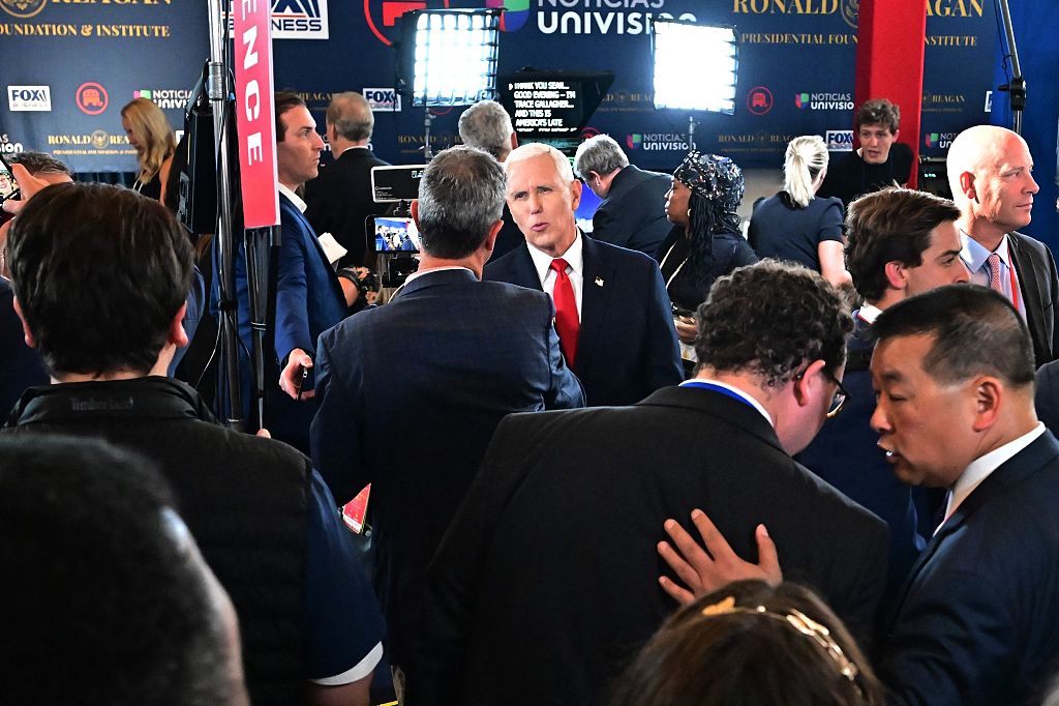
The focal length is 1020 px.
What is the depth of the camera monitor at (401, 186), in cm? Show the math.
Opposite edges: (370, 178), (423, 175)
Physical span ≈ 19.3 cm
Span in pixels = √((423 − 370)² + (178 − 175)²) = 53 px
Distance from the camera = focal length × physical span / span in pixels = 1020 × 19.3 / 53 = 371.4 cm
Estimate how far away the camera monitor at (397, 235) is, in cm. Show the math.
Opposite edges: (374, 238), (419, 238)
Physical span ≈ 16.1 cm
Span in pixels = 419 − 374 = 45 px
Distance from the camera = focal length × physical span / span in pixels = 1020 × 16.1 / 45 = 364.9 cm
